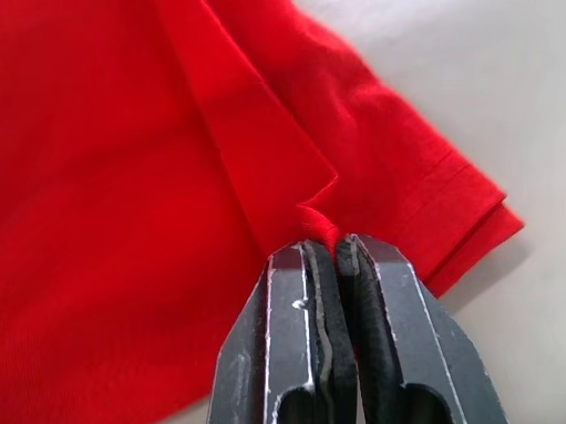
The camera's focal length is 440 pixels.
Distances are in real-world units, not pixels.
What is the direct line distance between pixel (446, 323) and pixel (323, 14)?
12.9 centimeters.

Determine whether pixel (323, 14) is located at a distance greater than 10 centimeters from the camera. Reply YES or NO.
YES.

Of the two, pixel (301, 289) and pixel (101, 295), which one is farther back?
Pixel (101, 295).

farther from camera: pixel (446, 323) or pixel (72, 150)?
Pixel (72, 150).

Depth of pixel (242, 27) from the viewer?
14.1 centimeters.

